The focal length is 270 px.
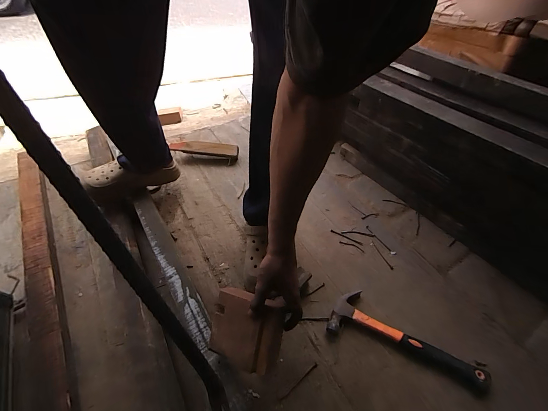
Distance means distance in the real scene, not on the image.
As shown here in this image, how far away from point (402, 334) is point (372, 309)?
81 millimetres

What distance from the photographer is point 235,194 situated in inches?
35.94

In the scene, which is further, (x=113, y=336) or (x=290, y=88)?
(x=113, y=336)

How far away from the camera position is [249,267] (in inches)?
25.83

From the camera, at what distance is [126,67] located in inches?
21.33

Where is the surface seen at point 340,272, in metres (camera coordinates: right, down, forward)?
(0.179, 0.179, 0.723)

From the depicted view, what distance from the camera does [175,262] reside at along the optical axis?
0.636 m

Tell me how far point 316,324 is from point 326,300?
0.065 m

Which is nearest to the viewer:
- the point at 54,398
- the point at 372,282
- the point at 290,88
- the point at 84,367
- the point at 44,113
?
the point at 290,88

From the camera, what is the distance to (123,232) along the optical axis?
0.711 m

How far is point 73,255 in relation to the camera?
744mm

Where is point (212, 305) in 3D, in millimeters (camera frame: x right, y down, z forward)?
(-151, 244, 656)

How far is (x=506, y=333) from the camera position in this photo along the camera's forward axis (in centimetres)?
65.3

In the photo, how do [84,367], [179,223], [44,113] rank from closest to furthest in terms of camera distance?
1. [84,367]
2. [179,223]
3. [44,113]

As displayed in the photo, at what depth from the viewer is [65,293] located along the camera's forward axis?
2.169ft

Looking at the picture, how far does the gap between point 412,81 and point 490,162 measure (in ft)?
1.098

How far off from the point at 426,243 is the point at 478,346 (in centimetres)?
27.7

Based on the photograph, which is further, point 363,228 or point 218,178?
point 218,178

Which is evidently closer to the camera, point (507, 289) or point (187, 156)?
point (507, 289)

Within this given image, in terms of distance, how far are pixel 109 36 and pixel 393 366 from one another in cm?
87.0

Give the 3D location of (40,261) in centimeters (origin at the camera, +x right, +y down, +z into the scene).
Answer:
(-55.4, 13.3, 63.9)

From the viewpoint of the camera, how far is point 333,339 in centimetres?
61.7

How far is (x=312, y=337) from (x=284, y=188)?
426mm
